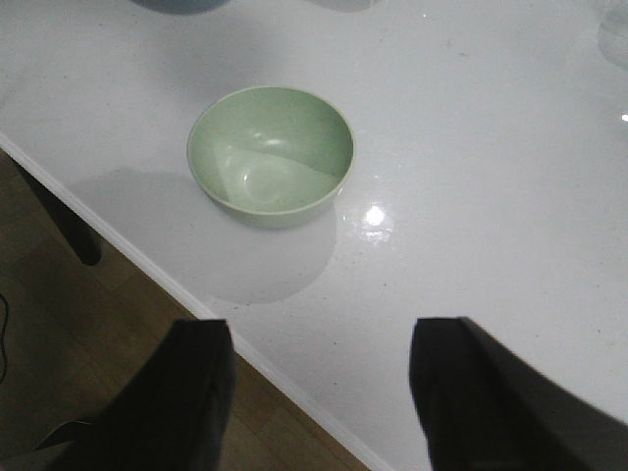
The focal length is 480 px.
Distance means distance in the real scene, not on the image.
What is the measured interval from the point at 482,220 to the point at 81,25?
0.472 m

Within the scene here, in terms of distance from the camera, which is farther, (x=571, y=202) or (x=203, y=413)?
(x=571, y=202)

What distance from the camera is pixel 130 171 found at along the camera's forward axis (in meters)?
0.438

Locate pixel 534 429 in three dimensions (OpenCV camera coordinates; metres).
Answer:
(0.033, 0.030, 0.072)

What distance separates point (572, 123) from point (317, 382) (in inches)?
14.57

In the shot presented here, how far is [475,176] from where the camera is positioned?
0.454 meters

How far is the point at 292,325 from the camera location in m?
0.369

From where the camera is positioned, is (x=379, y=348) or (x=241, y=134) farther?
(x=241, y=134)

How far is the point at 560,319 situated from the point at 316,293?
0.630 ft

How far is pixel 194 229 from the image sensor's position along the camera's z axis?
40.9 cm

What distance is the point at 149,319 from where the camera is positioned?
1.154 m

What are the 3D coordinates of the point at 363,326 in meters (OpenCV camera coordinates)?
(0.040, 0.078, 0.371)

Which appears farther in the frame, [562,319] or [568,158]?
[568,158]

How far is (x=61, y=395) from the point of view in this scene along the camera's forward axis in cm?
105.7

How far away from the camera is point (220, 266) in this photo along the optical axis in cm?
39.2

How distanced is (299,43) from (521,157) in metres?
0.266

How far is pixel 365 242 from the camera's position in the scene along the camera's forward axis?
0.410 metres

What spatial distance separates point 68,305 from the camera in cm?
116.4

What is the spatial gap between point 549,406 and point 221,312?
0.316 metres

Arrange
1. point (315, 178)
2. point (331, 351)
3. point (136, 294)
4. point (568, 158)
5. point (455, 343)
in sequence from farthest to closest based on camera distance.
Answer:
point (136, 294) → point (568, 158) → point (315, 178) → point (331, 351) → point (455, 343)

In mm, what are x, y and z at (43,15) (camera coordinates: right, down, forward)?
(-299, -234, 545)

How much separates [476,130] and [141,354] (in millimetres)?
922

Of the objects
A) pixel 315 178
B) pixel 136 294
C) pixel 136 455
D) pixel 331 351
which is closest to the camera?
pixel 136 455
